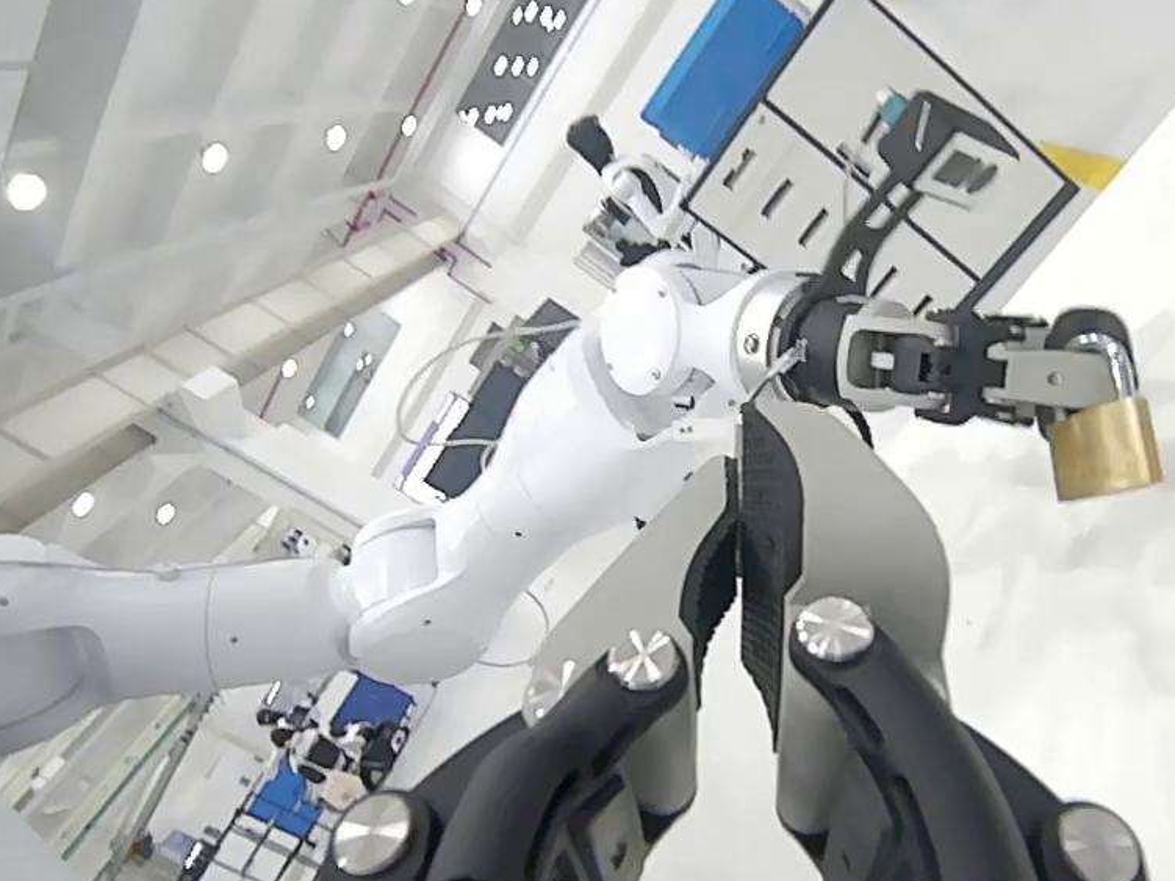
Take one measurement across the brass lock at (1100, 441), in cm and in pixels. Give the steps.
Physical size ≈ 3.6 cm
Opposite edges: (1093, 409), (1112, 493)
Size in pixels = sqrt((1112 - 1093)^2 + (493 - 409)^2) = 86 px
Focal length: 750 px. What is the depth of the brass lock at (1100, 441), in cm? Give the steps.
Distance = focal length * physical size / size in pixels = 750 * 3.6 / 86 = 31.4 cm
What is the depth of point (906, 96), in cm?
206.6
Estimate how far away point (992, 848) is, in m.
0.07
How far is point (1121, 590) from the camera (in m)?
0.35
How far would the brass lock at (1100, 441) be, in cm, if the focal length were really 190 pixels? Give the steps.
Distance = focal length * physical size / size in pixels = 190 * 3.6 / 86 = 8.0 cm
